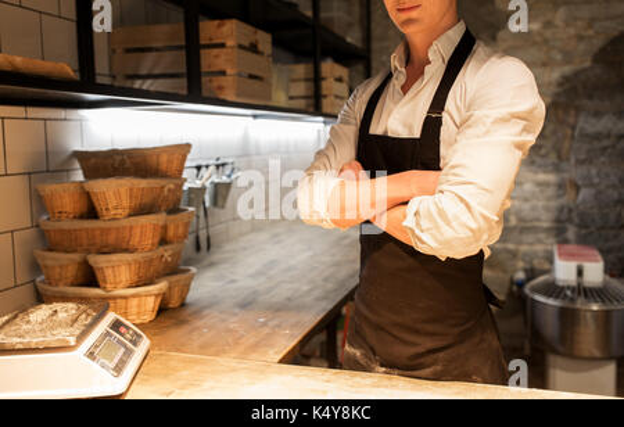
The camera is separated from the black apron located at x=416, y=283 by 74.2 inches.
